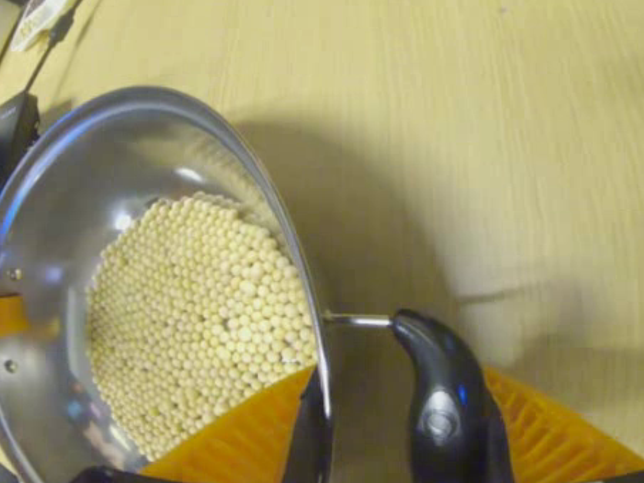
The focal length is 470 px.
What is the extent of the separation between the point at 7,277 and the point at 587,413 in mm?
357

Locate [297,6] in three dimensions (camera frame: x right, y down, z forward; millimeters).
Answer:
(-22, -177, 270)

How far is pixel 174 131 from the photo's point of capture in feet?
0.71

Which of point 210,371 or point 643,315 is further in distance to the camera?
point 210,371

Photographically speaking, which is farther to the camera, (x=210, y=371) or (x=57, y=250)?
(x=57, y=250)

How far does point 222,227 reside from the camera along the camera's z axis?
24.8 centimetres

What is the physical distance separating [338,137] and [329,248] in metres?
0.07

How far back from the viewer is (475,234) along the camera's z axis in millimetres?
194

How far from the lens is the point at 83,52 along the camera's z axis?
0.41 meters

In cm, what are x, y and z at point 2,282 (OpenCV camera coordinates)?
(-23.2, 4.1, 27.1)

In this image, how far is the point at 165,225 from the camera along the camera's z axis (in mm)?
266

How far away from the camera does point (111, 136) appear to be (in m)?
0.23

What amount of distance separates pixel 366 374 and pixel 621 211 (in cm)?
13.8

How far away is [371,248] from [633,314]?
12.4cm

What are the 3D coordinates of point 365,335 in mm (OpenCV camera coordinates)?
(19, 48, 202)

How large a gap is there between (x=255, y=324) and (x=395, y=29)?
0.20 meters

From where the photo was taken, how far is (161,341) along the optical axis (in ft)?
0.84

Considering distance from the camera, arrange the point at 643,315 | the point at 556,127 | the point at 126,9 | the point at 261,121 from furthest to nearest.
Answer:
the point at 126,9, the point at 261,121, the point at 556,127, the point at 643,315

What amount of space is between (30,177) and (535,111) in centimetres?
29.8

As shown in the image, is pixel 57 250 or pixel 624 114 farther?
pixel 57 250

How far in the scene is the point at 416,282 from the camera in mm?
204

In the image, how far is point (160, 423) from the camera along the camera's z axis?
246 mm

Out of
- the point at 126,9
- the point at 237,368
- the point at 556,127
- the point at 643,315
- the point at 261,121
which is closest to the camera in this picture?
the point at 643,315
